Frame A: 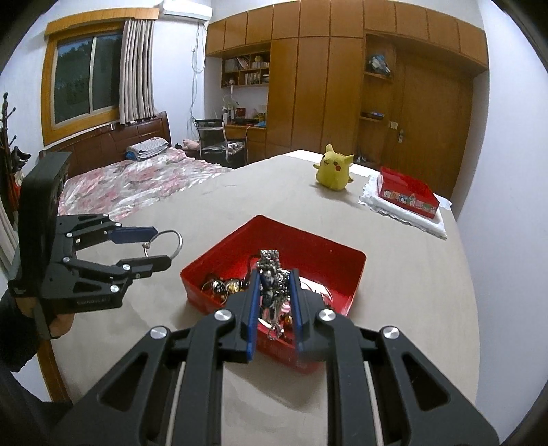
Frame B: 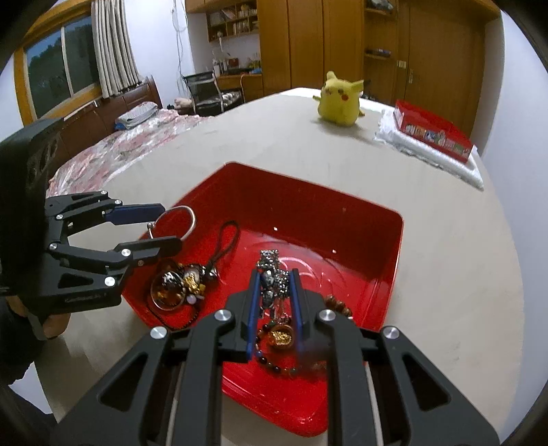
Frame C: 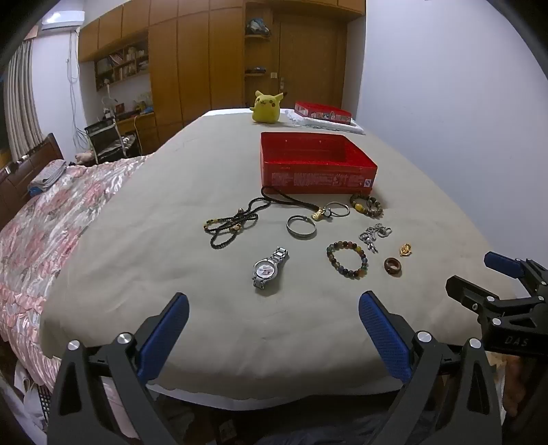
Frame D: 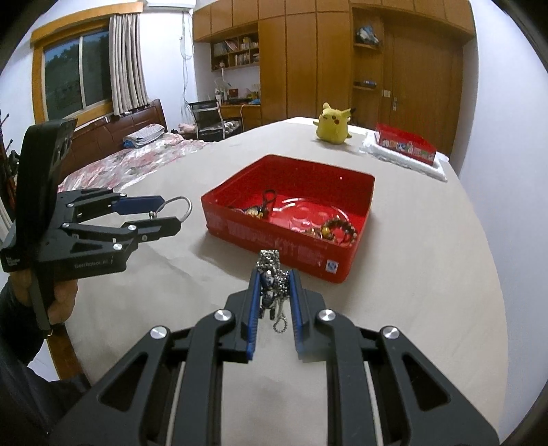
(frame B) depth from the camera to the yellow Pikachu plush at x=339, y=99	48.0 centimetres
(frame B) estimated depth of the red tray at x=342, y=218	25.3 centimetres
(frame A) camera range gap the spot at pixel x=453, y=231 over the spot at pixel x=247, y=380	36.8 centimetres
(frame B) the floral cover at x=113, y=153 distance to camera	140.9 centimetres
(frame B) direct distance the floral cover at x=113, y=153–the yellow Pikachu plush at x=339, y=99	190.7 centimetres
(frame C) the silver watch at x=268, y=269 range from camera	26.1 centimetres
